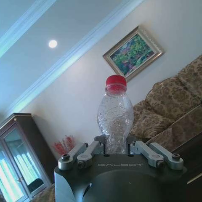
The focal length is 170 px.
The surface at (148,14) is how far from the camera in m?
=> roughly 2.69 m
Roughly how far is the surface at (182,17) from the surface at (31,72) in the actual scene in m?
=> roughly 2.67 m
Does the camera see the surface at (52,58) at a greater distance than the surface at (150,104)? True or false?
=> true
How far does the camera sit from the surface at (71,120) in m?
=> roughly 2.96 m
